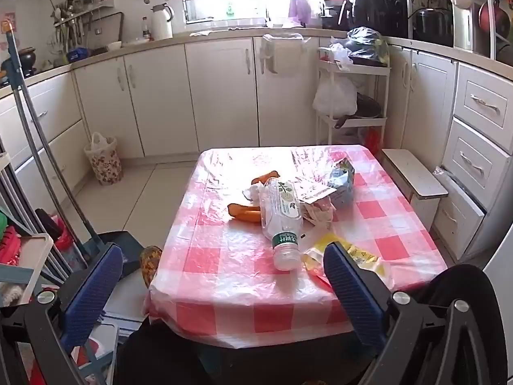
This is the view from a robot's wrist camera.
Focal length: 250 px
Input: If the red-and-white checked cloth at pixel (217, 287) had to go to where the toppled plastic bottle at pixel (278, 199) is, what would the move be in the camera's left/right, up/down and forward/back directions?
A) left: 10.1 centimetres; down: 12.4 centimetres; forward: 6.8 centimetres
B) left: 10.1 centimetres; up: 12.4 centimetres; forward: 6.8 centimetres
C) right: 10.1 centimetres; up: 12.4 centimetres; forward: 6.8 centimetres
D) right: 10.1 centimetres; down: 12.4 centimetres; forward: 6.8 centimetres
Output: C)
Input: With fingers that open to 5 centimetres, is the toppled plastic bottle at pixel (278, 199) narrow enough for the gripper to close around it?
A) No
B) Yes
Output: A)
